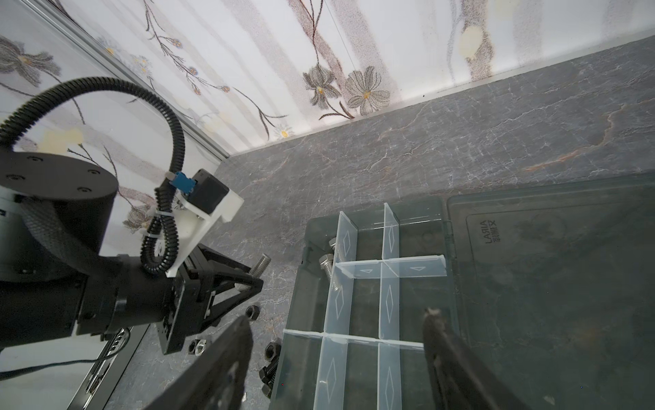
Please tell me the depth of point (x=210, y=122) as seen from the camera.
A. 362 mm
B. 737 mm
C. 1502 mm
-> B.
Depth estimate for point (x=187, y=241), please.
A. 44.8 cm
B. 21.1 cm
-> B.
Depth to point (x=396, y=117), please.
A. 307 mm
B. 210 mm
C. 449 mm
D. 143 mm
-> C.
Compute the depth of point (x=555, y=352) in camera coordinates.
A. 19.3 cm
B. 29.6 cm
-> A.
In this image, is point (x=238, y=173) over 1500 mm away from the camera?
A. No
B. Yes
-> A.
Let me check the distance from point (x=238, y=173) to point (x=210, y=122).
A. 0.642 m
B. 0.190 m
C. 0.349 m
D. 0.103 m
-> B.
